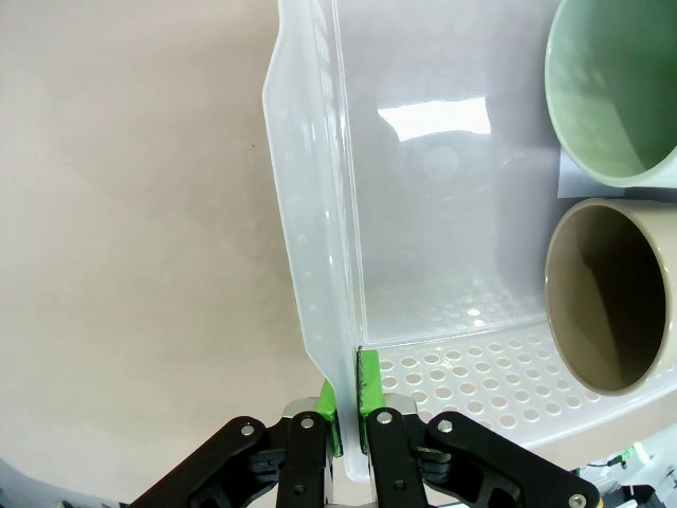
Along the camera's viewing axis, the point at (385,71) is 14.8 cm out.
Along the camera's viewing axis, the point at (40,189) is 15.7 cm out.
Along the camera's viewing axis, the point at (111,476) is 27.1 cm out.
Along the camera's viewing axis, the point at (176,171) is 15.9 cm out.
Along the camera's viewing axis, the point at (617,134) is 14.4 cm out.
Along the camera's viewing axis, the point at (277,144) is 8.4 cm out.
